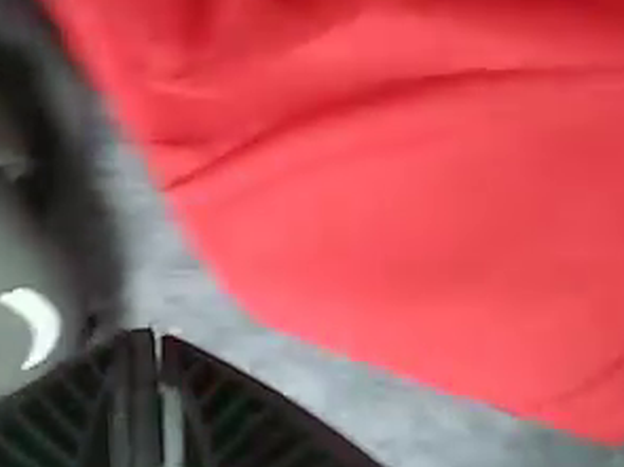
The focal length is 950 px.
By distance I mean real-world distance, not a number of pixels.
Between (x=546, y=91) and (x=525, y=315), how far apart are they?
1.78 inches

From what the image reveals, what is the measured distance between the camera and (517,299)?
19.9 cm

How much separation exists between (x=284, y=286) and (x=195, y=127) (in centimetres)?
4.0

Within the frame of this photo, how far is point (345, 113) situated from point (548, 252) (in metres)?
0.051

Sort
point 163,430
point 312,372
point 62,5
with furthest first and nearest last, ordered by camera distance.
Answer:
point 312,372 > point 62,5 > point 163,430

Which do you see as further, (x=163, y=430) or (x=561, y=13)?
(x=561, y=13)

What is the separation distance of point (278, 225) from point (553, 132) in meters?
0.057

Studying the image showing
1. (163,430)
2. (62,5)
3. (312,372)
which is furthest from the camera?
(312,372)

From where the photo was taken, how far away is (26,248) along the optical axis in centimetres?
16.0

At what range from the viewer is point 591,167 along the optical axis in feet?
0.647

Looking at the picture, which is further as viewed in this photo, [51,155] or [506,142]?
[506,142]

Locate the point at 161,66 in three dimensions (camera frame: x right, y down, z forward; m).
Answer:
(-0.026, -0.029, 0.165)

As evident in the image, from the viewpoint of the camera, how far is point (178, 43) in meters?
0.163

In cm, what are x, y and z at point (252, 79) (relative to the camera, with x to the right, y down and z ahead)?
(-1.1, -2.9, 17.6)

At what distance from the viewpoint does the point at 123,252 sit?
7.99 inches

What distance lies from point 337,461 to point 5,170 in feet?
0.263

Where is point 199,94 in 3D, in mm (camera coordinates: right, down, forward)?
(-21, -26, 174)

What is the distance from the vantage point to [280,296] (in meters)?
0.201

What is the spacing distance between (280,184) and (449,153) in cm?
3.4

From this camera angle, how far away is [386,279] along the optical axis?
0.648ft

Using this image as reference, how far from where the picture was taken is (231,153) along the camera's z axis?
7.38 inches

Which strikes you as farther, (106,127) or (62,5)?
(106,127)

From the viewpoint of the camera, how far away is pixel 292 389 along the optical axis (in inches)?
8.76
